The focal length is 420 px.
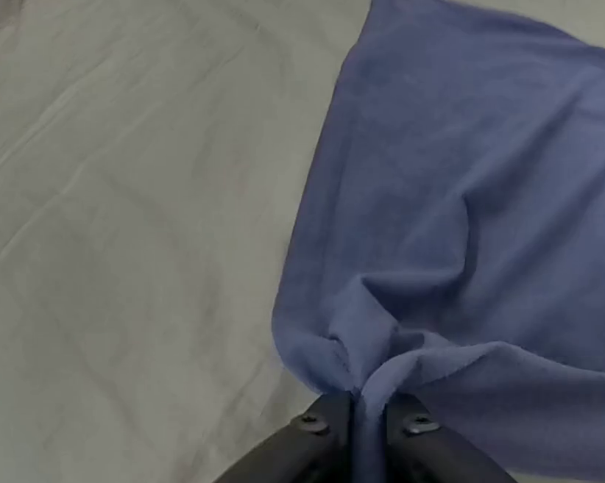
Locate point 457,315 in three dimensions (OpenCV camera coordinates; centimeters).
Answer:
(7.7, 3.8, 19.7)

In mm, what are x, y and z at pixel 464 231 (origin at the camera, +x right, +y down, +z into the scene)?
(90, -5, 221)

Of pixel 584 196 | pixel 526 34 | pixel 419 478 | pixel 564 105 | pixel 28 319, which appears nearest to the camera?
pixel 419 478

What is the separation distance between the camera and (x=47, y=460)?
15.8 cm

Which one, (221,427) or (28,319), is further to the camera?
(28,319)

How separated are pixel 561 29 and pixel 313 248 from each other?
0.408 meters

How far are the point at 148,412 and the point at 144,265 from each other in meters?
0.076

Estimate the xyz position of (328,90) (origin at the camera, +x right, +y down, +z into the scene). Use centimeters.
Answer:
(1.7, -10.9, 28.7)

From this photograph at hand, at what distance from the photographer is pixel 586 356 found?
182 millimetres

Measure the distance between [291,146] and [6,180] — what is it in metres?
0.201

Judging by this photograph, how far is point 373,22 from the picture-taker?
342 millimetres

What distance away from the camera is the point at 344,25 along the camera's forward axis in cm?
33.8

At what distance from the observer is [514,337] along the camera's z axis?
0.621 ft

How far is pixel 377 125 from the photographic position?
10.58 inches

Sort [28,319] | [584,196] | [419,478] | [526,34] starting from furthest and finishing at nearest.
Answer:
[526,34] > [584,196] > [28,319] > [419,478]

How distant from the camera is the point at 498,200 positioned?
237 millimetres

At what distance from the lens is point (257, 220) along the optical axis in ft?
0.748

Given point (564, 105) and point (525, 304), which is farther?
point (564, 105)

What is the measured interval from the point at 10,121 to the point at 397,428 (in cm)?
34.6

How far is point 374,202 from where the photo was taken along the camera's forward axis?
234 millimetres

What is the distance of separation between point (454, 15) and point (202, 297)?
360 mm

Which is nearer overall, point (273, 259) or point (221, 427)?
point (221, 427)

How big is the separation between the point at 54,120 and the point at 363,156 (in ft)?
0.755
